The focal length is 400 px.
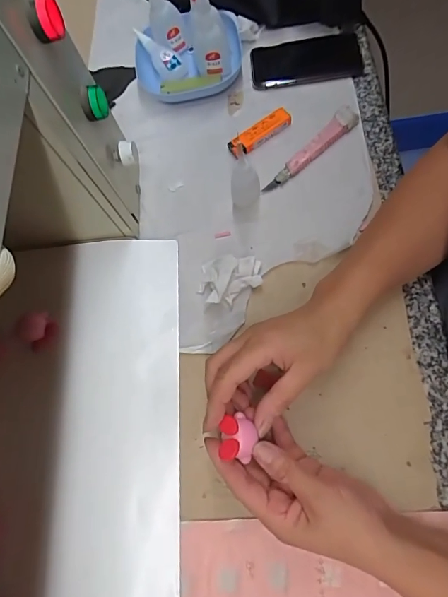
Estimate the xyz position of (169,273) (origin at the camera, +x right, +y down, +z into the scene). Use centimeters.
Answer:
(-6.0, -2.8, 43.6)

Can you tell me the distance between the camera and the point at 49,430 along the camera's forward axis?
39.6 centimetres

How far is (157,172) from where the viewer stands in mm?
484

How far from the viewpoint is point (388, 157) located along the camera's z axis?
44.7 centimetres

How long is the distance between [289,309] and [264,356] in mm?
108

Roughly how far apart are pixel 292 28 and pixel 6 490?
24.59 inches

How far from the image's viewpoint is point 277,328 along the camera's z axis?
0.33m

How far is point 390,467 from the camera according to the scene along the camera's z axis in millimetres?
355

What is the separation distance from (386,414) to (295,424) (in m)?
0.08

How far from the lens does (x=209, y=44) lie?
1.539ft

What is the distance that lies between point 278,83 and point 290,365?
36.7 centimetres

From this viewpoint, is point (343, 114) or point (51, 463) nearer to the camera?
point (51, 463)

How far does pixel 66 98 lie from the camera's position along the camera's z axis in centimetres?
32.0

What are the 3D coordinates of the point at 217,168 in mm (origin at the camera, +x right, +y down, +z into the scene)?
(-8, -156, 472)

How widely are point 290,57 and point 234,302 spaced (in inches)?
13.82

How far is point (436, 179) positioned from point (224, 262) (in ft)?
0.69

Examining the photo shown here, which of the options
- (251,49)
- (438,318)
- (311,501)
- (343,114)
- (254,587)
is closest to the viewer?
(311,501)

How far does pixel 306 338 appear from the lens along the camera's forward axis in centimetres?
32.0

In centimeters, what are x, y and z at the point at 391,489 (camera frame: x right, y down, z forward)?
(14.3, 16.3, 35.0)

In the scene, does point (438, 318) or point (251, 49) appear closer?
point (438, 318)

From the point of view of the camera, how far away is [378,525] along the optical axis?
0.29 meters

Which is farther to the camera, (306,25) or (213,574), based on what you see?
(306,25)

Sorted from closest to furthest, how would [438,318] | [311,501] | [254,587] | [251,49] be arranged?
[311,501]
[254,587]
[438,318]
[251,49]
